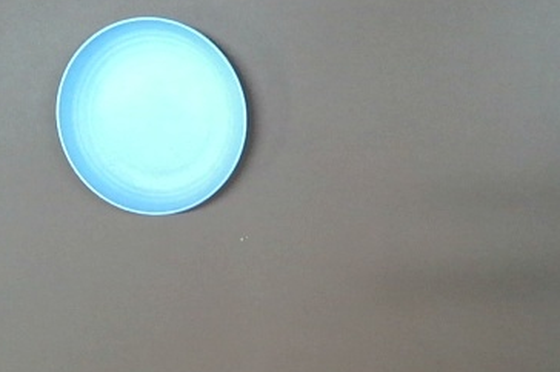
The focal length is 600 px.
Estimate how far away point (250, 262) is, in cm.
66.4
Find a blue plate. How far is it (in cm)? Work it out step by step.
Position in the image: (151, 102)
Edges: (152, 17), (152, 214)
Size in the image = 214 − 17 = 197 px
Physical size ≈ 20.1 cm
Depth = focal length × physical size / size in the image = 600 × 20.1 / 197 = 61.2 cm
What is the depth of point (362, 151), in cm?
62.8
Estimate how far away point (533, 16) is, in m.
0.587
